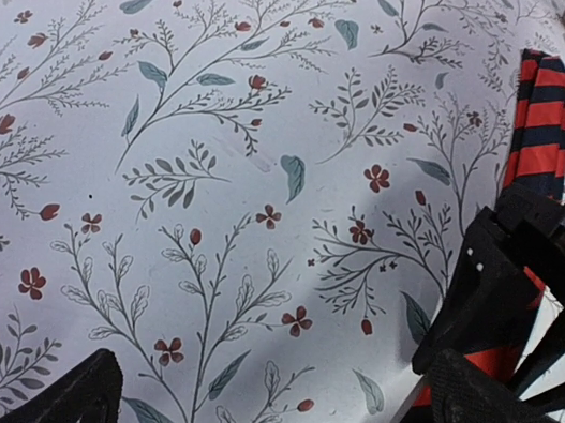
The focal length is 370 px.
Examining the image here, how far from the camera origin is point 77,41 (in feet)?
0.683

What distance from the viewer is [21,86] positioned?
19.0cm

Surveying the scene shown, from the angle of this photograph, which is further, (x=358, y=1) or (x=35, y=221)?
(x=358, y=1)

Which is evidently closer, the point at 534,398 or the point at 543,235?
the point at 543,235

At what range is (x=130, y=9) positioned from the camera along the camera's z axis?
22.5cm

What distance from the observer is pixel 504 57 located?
277 millimetres

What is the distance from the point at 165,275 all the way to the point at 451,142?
19.6 cm

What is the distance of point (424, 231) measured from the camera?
20.0 cm

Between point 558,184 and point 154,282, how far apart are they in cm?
28.1

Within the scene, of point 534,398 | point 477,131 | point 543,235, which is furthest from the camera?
point 477,131

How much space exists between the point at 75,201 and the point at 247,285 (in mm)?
101

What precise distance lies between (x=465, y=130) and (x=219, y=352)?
21.4 centimetres

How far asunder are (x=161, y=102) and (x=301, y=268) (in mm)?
125

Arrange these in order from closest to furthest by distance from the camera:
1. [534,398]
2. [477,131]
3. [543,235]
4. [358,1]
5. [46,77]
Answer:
[543,235], [534,398], [46,77], [477,131], [358,1]

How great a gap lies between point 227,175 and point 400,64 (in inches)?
6.09

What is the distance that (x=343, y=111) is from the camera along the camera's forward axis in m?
0.219

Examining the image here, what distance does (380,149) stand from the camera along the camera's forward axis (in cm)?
21.4

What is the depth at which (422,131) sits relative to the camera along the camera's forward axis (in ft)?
0.739

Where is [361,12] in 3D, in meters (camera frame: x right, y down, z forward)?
(0.065, -0.160, 0.260)

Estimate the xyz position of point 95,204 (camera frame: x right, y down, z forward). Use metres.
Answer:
(-0.097, -0.003, 0.174)

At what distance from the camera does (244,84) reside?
215mm

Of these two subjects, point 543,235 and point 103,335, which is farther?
point 103,335

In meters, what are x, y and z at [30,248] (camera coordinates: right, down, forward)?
(-0.131, 0.021, 0.159)
